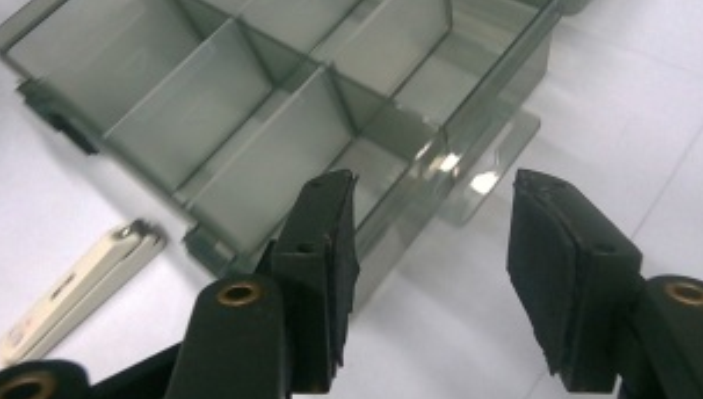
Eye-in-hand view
[INFO] pixel [694, 184] or pixel [42, 277] in front: Pixel [694, 184]
[INFO] camera depth of pixel [370, 112]: 7 inches
[INFO] dist pixel [170, 172] to pixel [191, 45]: 3 inches
[INFO] camera depth of pixel [191, 45]: 9 inches
[INFO] pixel [402, 235] camera distance: 6 inches
[INFO] depth of pixel [170, 172]: 8 inches
